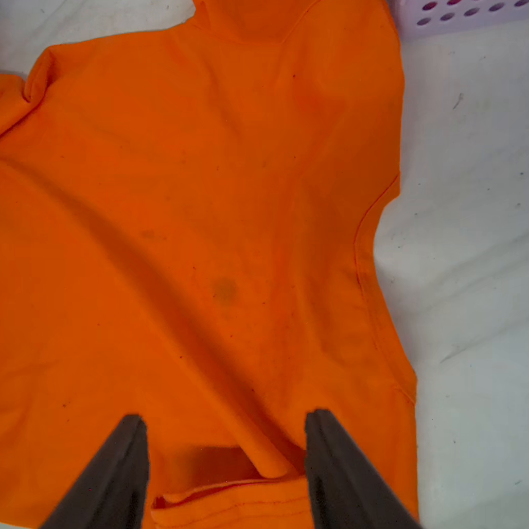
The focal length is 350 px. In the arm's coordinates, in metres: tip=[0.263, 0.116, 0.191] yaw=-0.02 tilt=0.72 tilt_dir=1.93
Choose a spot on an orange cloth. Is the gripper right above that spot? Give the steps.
Orange cloth: pixel (152, 197)
Spot straight below the gripper: (295, 357)
Offset right in the picture ≈ -0.126 m
Offset up in the picture ≈ 0.121 m
Picture right, in the arm's axes = (cos(yaw), sin(yaw)) = (cos(-0.02), sin(-0.02)) = (1.000, -0.020)
Picture up, in the arm's axes = (-sin(yaw), cos(yaw)) = (0.020, 1.000)
Move = offset right × picture right + offset up × picture up = -0.126 × (1.000, -0.020) + 0.121 × (0.020, 1.000) = (-0.124, 0.124) m
New position = tip + move = (0.263, 0.116) + (-0.124, 0.124) = (0.139, 0.240) m
Distance to move = √((-0.124)² + 0.124²) = 0.175 m
Lined up (within 0.02 m)? 0.175 ≥ 0.02, so no
